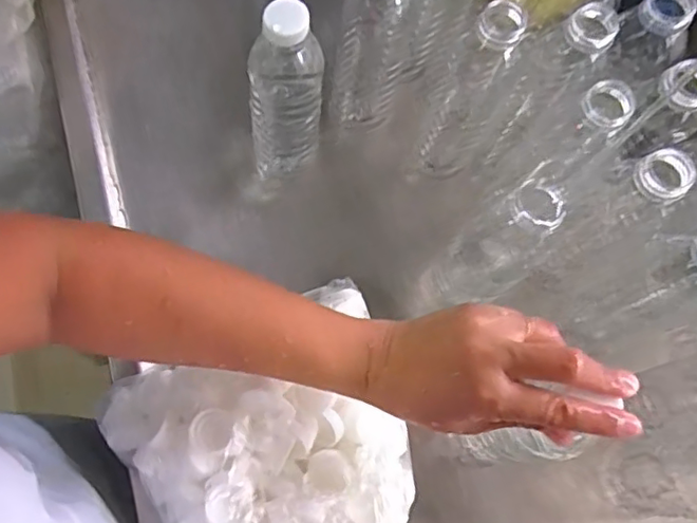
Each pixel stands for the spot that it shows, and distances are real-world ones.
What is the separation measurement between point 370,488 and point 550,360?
0.160 m

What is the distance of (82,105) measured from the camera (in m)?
0.595

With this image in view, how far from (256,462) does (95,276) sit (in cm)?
17.7

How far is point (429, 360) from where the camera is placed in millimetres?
354

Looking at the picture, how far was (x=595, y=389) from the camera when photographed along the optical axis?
1.123 feet

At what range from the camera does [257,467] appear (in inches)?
16.62

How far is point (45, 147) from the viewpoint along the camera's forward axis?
62.1 cm

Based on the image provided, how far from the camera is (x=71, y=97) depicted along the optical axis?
0.599m

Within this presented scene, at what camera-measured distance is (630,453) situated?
0.530m

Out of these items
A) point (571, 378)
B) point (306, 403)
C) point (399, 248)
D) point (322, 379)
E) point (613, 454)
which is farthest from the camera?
point (399, 248)

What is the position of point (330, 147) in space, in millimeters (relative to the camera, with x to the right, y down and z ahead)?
(-22, -112, 626)

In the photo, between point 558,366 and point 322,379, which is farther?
point 322,379

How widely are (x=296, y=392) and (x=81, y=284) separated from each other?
0.581 ft

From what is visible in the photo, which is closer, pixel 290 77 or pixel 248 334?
pixel 248 334

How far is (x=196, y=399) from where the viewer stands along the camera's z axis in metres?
0.429

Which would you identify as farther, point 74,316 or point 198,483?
point 198,483

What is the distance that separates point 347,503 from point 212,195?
1.004 ft

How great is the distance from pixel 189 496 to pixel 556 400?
0.791 ft

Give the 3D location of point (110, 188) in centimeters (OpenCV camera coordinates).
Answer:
(-22.3, -6.8, 55.6)

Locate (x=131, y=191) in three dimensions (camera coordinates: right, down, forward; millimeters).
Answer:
(-202, -64, 554)

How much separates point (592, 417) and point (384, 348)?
0.115 meters

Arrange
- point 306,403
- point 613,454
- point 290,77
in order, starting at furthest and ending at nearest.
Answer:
point 613,454
point 290,77
point 306,403

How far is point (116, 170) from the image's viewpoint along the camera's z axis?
55.9 centimetres
